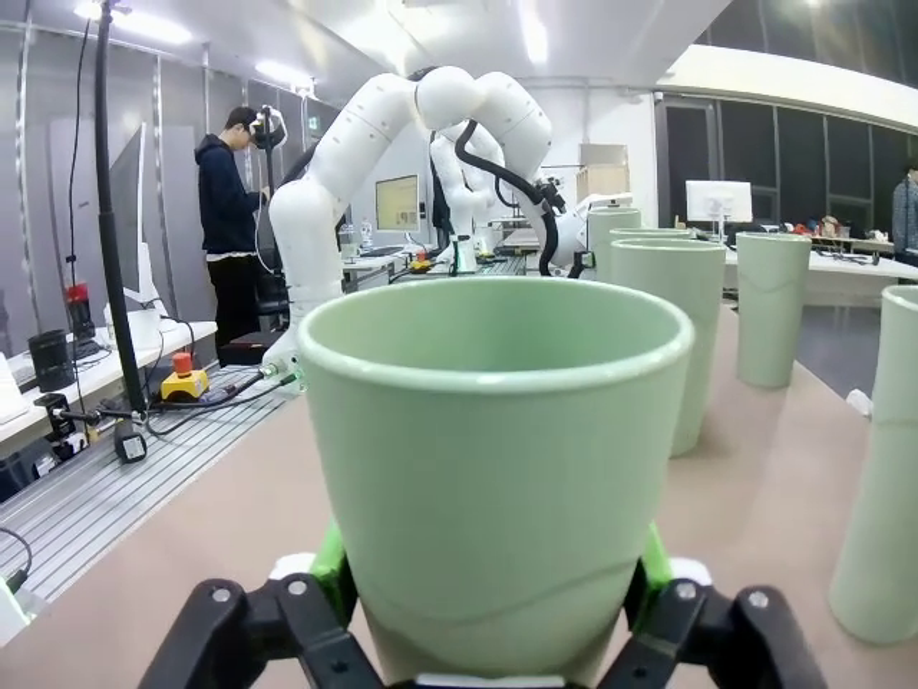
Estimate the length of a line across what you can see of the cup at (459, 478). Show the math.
Real size ≈ 5.9 cm
Edges: (326, 482), (665, 474)
Apparent size = √((665 - 326)² + (482 - 474)²) = 339 px
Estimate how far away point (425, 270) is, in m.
2.481
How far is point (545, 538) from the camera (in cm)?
7.3
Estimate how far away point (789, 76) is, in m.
3.909
